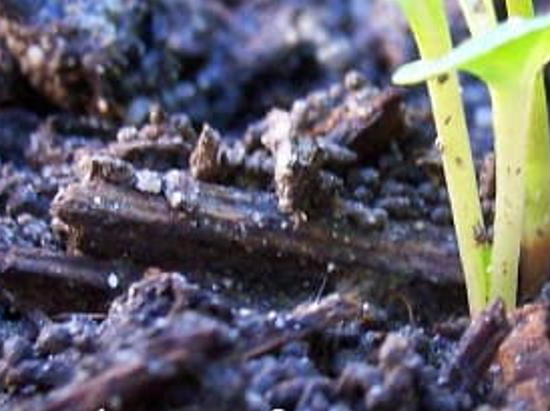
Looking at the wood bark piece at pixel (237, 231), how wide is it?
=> ~6 mm.
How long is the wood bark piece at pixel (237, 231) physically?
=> ~28 mm.
